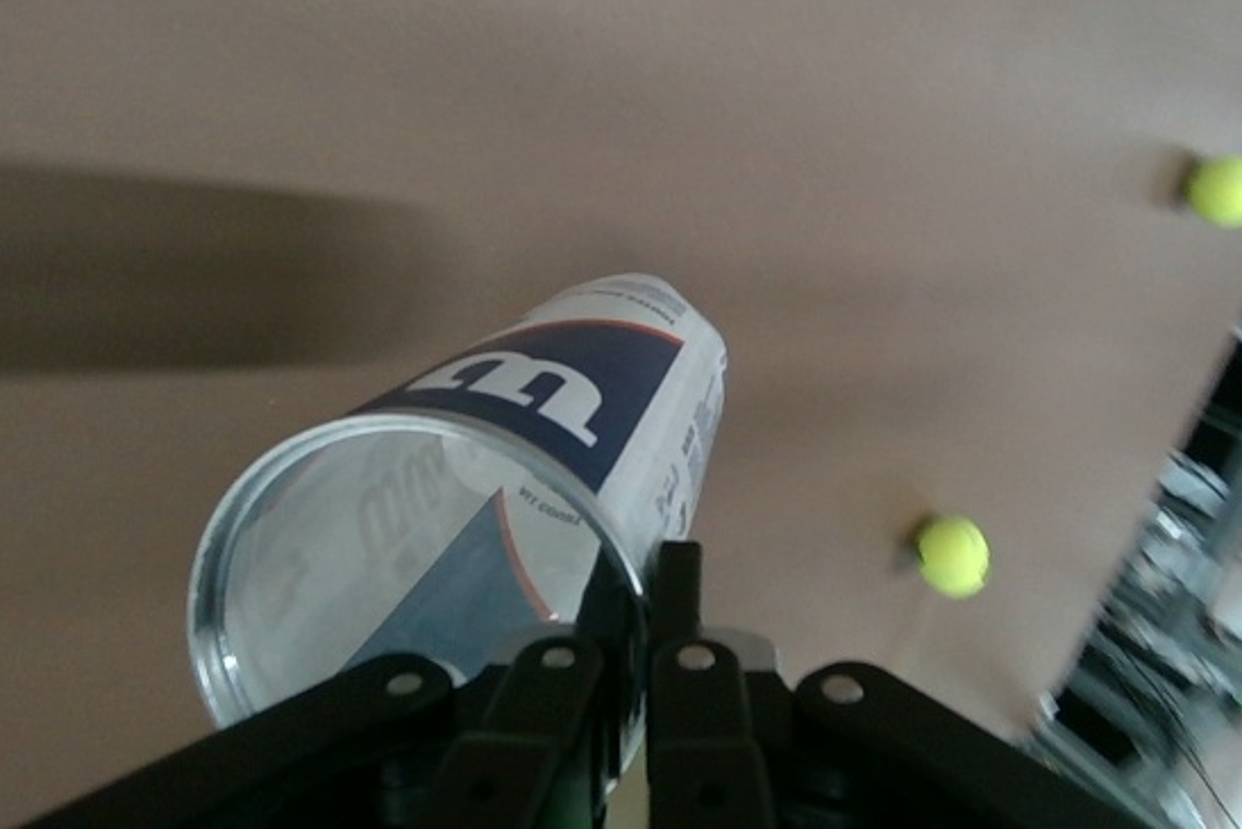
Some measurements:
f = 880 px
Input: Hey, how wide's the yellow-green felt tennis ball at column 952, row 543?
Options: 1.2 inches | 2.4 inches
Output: 2.4 inches
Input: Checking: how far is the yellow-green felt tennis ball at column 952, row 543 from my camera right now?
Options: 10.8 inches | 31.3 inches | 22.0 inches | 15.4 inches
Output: 31.3 inches
